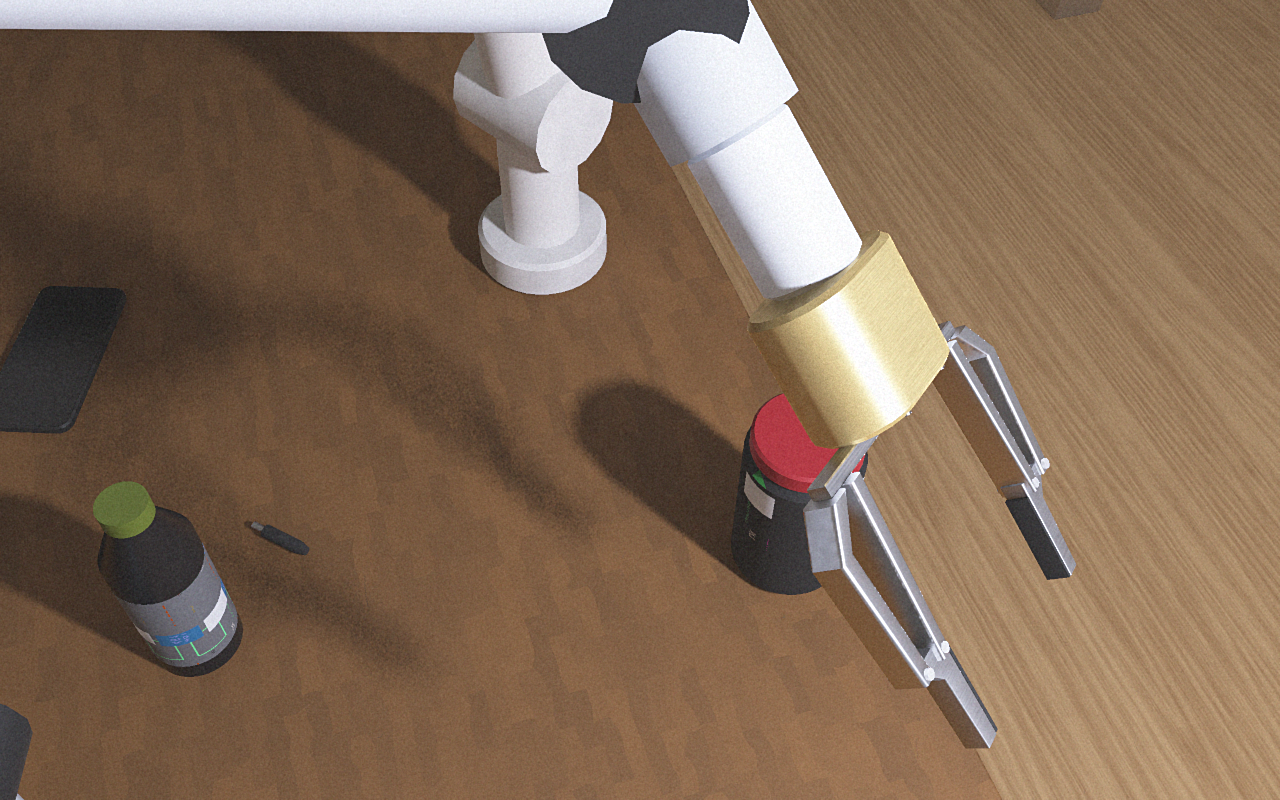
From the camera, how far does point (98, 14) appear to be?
0.295m

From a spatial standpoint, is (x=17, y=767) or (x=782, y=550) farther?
(x=782, y=550)

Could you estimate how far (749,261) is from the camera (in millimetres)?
447

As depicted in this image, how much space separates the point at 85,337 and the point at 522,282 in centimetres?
34.8

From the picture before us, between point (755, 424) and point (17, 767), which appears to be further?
point (755, 424)

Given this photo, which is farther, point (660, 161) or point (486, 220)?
point (660, 161)

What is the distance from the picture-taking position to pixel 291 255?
3.347 feet

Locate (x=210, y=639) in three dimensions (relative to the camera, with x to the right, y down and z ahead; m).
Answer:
(-0.272, 0.152, 0.756)

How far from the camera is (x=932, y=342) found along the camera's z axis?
460 mm

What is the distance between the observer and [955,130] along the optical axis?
2.144m

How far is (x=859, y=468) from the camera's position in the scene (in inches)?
28.78

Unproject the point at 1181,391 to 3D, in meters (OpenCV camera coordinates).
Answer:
(0.802, -0.013, 1.770)

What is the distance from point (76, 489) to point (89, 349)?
130 mm

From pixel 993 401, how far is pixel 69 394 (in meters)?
0.706

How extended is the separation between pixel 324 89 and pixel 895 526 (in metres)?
0.924

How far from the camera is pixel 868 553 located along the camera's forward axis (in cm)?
44.2

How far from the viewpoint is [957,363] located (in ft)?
1.639

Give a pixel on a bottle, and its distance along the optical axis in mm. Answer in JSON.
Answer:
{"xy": [165, 582], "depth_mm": 693}
